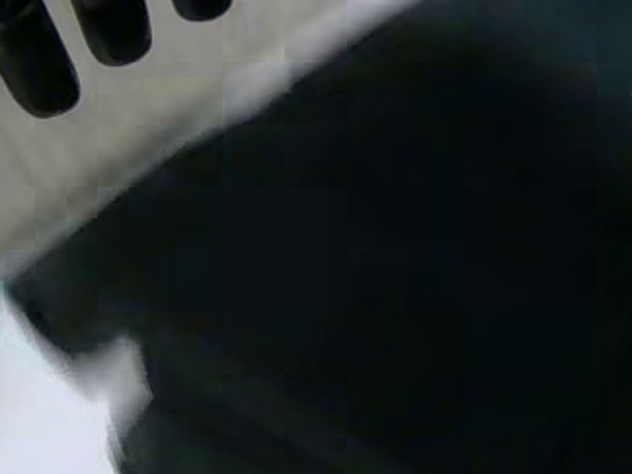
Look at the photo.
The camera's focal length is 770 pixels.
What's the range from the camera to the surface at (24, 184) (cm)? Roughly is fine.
About 62 centimetres.
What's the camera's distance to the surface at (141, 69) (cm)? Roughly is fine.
About 65 centimetres.
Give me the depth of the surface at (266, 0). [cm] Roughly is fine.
About 69 centimetres.
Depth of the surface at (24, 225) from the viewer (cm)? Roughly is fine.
About 62 centimetres.
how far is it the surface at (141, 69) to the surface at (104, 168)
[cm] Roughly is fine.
About 9 centimetres.
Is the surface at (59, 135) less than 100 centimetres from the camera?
Yes.
